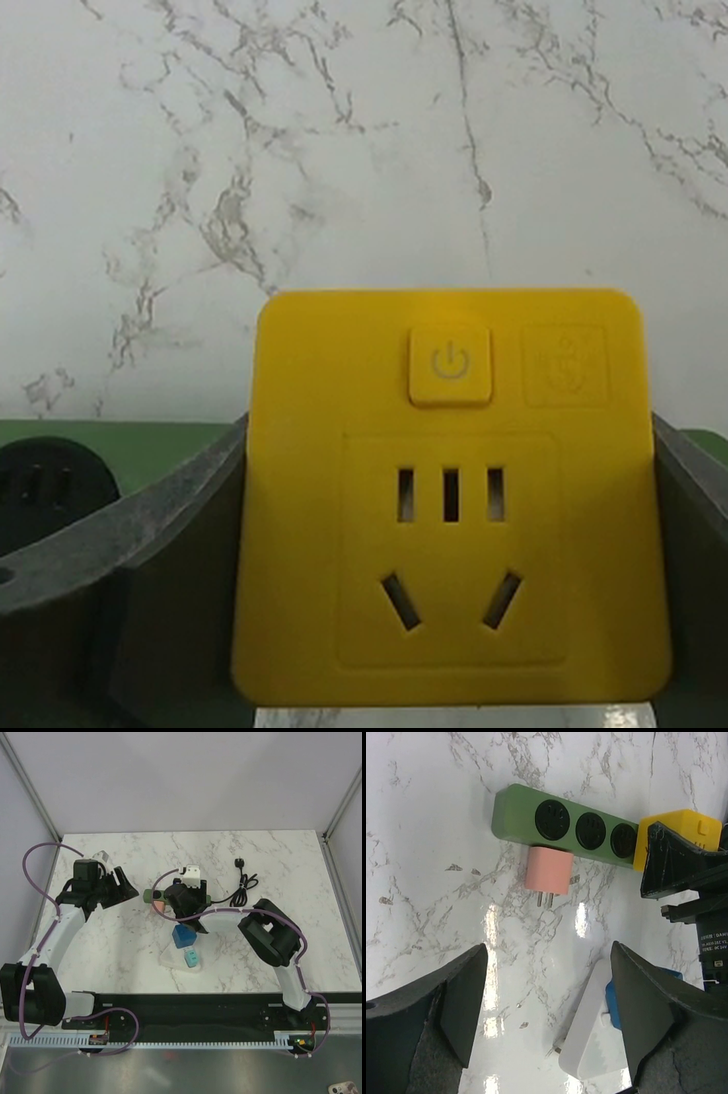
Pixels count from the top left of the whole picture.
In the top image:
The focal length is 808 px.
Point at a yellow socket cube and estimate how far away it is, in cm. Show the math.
Position in the image: (453, 418)
Edges: (448, 291), (453, 704)
Size in pixels = sqrt((453 - 448)**2 + (704 - 291)**2) = 413 px
Physical size ~ 5.7 cm
Depth = focal length * physical size / size in pixels = 808 * 5.7 / 413 = 11.2 cm
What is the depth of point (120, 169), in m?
0.232
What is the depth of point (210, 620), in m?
0.102
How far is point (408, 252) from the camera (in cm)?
22.7
